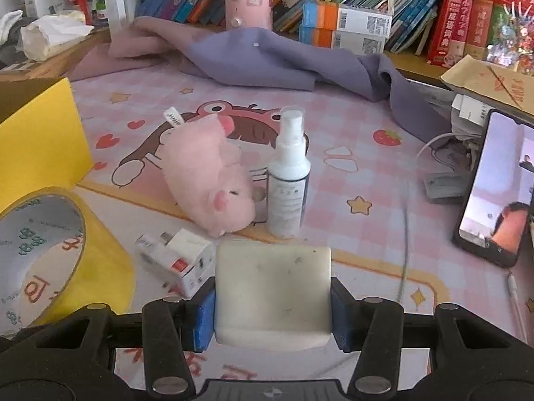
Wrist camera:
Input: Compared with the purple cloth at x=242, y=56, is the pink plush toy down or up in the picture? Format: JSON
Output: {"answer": "down"}
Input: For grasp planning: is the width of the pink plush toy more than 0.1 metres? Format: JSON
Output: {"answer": false}
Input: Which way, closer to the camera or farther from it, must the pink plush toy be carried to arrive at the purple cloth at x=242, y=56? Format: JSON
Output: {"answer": "farther"}
